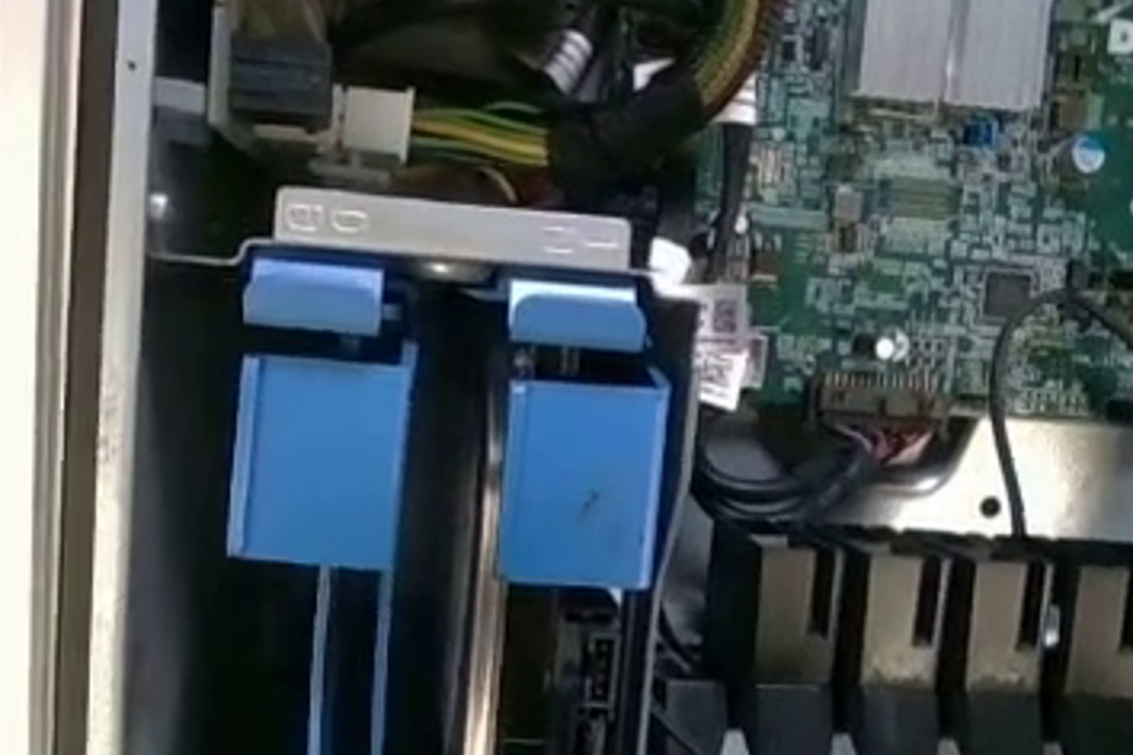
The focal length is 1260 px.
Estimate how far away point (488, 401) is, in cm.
17.9
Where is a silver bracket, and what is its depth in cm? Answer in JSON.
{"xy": [440, 219], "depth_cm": 15.7}
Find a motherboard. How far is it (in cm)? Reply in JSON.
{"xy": [1076, 62], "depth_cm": 29.9}
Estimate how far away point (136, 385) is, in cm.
14.3
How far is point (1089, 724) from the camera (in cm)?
23.8
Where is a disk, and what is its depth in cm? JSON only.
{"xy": [587, 481], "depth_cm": 16.3}
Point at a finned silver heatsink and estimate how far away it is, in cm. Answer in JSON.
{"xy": [955, 1], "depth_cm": 28.6}
